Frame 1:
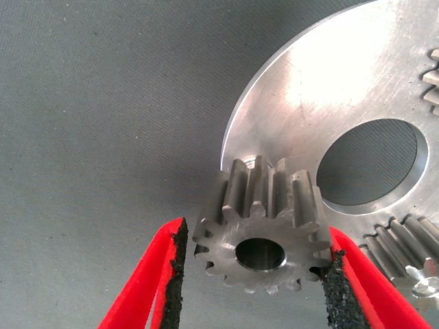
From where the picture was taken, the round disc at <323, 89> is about 10.0 centimeters away.
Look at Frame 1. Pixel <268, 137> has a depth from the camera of 10.9 centimeters.
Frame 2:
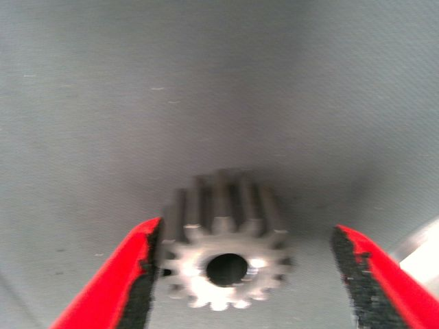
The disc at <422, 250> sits 10.8 centimeters from the camera.
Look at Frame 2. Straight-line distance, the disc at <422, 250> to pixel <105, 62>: 13.5 centimeters.
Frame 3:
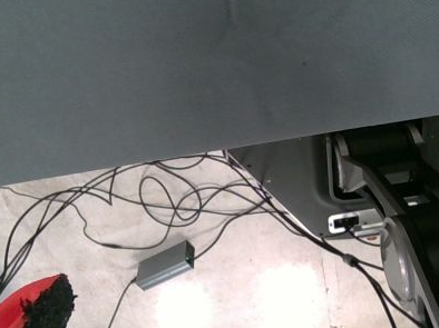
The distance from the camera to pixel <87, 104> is 22.3 centimeters.
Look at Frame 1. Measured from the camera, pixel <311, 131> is 10.8 centimeters away.
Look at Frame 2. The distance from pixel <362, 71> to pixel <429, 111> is 2.8 centimeters.
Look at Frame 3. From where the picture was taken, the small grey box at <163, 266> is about 130.6 centimeters away.
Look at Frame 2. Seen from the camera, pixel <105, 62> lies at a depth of 7.1 centimeters.
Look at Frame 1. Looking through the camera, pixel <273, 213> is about 7.3 centimeters away.
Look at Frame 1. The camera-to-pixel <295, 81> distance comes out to 9.8 centimeters.
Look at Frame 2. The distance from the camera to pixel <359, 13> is 6.9 centimeters.
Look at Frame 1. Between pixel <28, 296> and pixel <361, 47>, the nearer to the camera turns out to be pixel <361, 47>.
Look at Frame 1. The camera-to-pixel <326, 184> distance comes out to 12.6 centimeters.
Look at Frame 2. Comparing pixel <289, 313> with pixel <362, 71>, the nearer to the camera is pixel <362, 71>.
